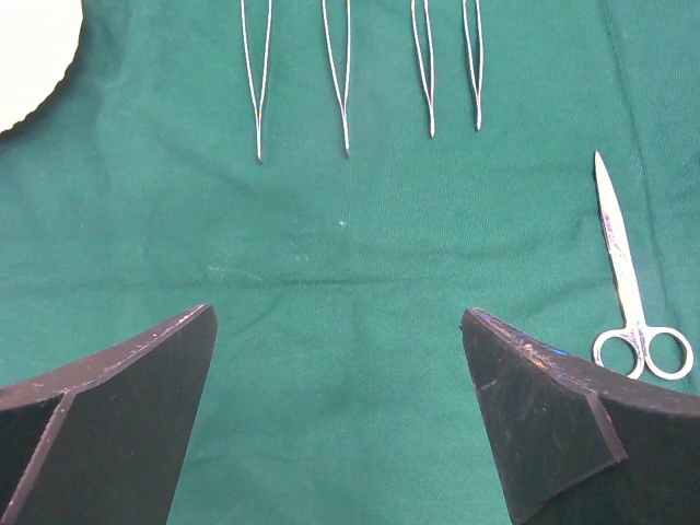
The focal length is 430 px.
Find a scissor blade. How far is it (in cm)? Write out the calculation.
Pixel: (610, 216)
Edge pixels: (596, 151), (635, 319)
Size in pixels = sqrt((635 - 596)^2 + (319 - 151)^2) = 172 px
Physical size: about 10.2 cm
Distance from the camera = focal length * physical size / size in pixels = 430 * 10.2 / 172 = 25.5 cm
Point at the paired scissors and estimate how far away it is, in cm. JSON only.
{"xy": [638, 334], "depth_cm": 23.4}
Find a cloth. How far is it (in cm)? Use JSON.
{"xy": [339, 267], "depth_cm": 24.5}
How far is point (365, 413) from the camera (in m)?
0.227
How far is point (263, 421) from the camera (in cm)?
22.7
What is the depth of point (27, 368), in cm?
23.5
